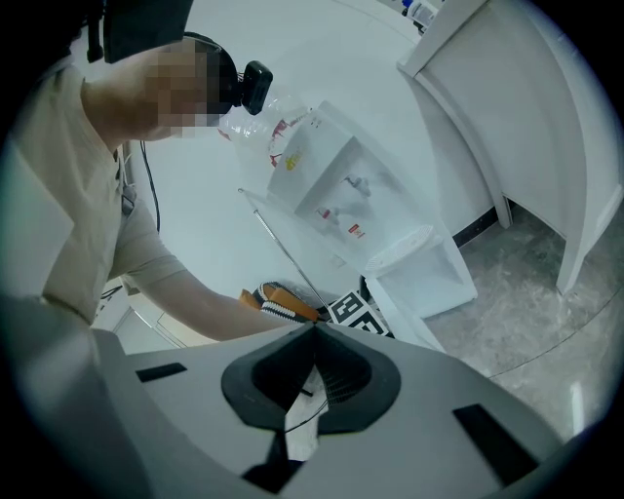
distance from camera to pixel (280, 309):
96.0 cm.
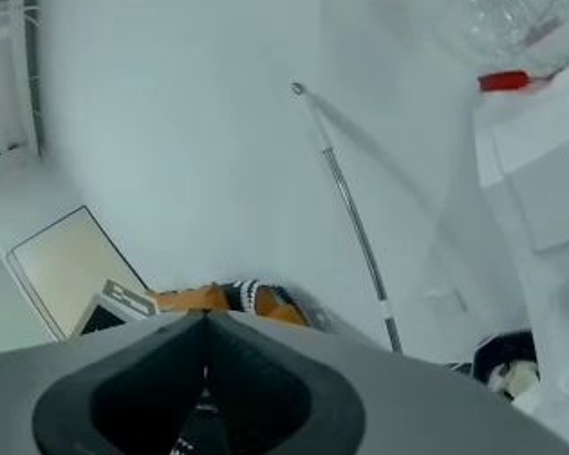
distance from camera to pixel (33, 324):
210.6 cm.
